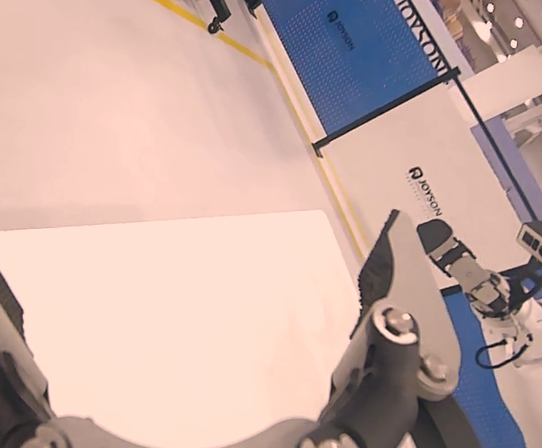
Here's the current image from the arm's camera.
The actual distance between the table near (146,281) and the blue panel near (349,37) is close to 3.45 m.
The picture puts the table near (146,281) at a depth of 0.37 m.
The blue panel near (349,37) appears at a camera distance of 3.32 m.
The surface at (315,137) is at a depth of 3.54 m.
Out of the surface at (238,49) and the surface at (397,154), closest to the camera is the surface at (238,49).
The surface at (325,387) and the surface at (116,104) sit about 1.23 m from each other.
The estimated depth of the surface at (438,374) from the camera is 0.09 m.
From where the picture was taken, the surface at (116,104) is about 1.40 m away.
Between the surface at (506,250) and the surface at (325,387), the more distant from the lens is the surface at (506,250).
